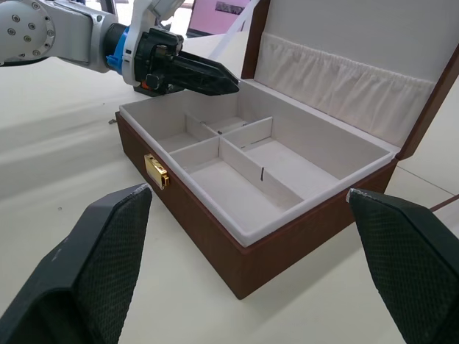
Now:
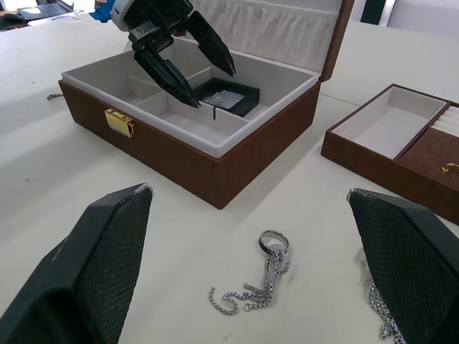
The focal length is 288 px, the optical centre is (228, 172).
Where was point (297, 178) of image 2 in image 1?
[344, 280]
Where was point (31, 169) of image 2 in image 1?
[68, 198]
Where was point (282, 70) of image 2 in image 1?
[352, 138]
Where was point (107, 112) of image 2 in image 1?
[146, 157]
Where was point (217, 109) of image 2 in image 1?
[265, 172]
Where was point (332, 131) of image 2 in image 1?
hidden
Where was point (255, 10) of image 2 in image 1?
[332, 65]
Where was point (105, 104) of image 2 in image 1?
[148, 147]
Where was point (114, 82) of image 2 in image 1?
[170, 119]
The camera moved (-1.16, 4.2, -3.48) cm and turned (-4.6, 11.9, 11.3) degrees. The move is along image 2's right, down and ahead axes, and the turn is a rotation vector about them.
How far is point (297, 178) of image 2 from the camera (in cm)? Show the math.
In image 1: (344, 280)
Lens distortion: small
With the camera's turn undone = (344, 280) rotated by (4.6, -11.9, -11.3) degrees = (292, 232)
Parallax in y = 232 - 178 = 54 px
Pixels from centre = 232 - 172 = 60 px
Depth = (focal length · move down - pixels from centre · move ahead) / parallax = (288 · 4.2 - 60 · (-3.48)) / 54 = (1209.6 - (-208.8)) / 54 = 1418.4 / 54 = 26.3 cm
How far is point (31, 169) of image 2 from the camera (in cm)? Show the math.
In image 1: (68, 198)
Lens distortion: small
With the camera's turn undone = (68, 198) rotated by (4.6, -11.9, -11.3) degrees = (-12, 219)
Parallax in y = 219 - 169 = 50 px
Pixels from centre = 219 - 172 = 47 px
Depth = (focal length · move down - pixels from centre · move ahead) / parallax = (288 · 4.2 - 47 · (-3.48)) / 50 = (1209.6 - (-163.56)) / 50 = 1373.16 / 50 = 27.5 cm
